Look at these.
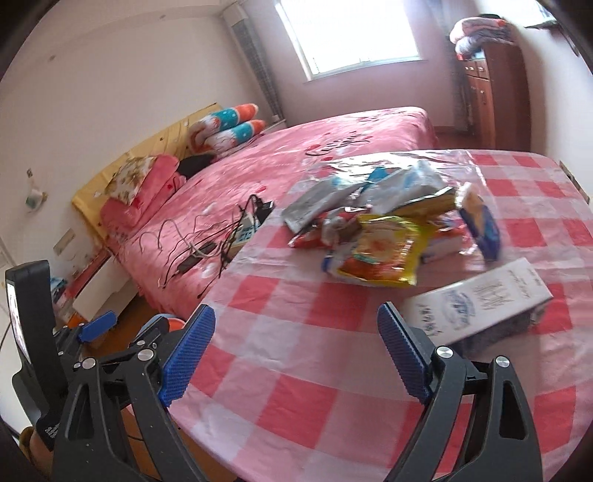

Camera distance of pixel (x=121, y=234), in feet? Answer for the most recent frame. 4.2 ft
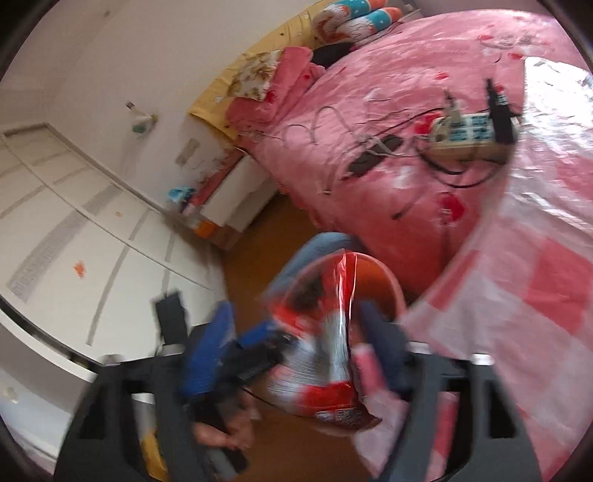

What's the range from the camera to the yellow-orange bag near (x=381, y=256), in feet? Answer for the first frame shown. 0.6 ft
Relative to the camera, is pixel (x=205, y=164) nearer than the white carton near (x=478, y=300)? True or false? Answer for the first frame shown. false
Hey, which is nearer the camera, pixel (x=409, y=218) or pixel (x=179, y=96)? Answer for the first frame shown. pixel (x=409, y=218)
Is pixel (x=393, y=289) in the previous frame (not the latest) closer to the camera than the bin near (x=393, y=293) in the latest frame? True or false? true
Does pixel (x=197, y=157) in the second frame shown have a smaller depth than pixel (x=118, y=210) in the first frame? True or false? false
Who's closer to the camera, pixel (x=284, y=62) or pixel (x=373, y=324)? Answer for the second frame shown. pixel (x=373, y=324)
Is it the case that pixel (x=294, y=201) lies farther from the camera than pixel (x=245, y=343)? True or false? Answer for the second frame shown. true
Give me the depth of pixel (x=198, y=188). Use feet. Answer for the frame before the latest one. 4.4 ft
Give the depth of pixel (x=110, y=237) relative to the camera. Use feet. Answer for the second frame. 3.4 ft
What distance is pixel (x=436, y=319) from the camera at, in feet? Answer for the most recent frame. 0.4 ft
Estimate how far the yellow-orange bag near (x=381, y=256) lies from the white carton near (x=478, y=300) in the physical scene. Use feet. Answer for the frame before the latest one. 0.3 ft
